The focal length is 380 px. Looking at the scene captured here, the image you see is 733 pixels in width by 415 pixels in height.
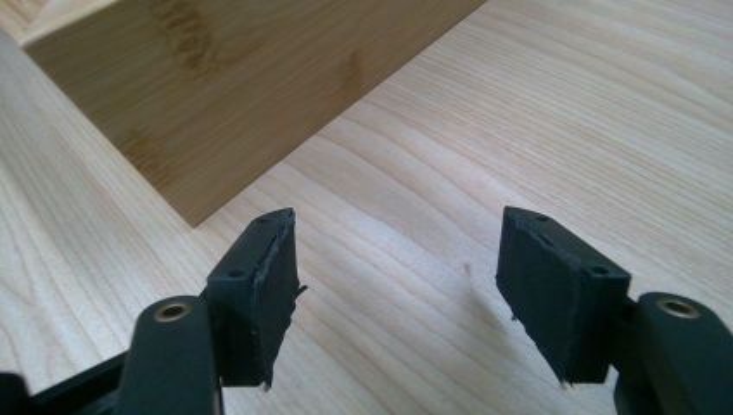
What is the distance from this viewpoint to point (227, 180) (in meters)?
0.133

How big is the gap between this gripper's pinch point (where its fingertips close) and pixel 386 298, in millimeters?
22

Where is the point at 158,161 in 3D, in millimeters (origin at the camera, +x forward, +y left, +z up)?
(109, 60, 13)

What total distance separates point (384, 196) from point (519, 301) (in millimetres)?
64

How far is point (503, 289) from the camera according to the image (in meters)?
0.100

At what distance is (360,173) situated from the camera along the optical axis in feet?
0.468

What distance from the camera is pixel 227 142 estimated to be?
0.405 feet

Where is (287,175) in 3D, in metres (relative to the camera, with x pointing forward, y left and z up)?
(0.144, 0.030, 0.012)

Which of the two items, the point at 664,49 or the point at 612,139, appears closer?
the point at 612,139

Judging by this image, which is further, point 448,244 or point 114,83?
point 448,244

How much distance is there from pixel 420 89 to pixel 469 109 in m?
0.024

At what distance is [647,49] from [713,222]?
3.57 inches

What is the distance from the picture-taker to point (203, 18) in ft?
0.311

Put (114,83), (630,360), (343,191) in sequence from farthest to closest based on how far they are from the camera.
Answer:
(343,191), (114,83), (630,360)

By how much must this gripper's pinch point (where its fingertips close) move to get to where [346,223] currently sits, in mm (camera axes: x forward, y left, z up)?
(19, 16, 1)

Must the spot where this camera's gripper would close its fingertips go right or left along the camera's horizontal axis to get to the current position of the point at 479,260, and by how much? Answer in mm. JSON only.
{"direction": "right", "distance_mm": 28}

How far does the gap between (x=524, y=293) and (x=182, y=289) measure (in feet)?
0.340

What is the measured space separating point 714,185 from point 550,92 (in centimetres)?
6.6

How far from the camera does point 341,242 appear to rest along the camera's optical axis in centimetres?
12.8

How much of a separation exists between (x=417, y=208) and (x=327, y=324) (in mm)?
50

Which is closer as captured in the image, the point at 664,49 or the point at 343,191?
the point at 343,191

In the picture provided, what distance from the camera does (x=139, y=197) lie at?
14.4 cm

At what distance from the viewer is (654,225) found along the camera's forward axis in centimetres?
12.4

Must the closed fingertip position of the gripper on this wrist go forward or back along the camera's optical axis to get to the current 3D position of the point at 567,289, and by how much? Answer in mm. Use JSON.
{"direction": "back", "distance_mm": 45}

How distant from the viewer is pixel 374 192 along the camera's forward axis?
0.138m

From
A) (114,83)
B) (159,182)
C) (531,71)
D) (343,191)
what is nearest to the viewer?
(114,83)

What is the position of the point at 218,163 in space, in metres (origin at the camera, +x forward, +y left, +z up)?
(0.126, 0.049, 0.015)
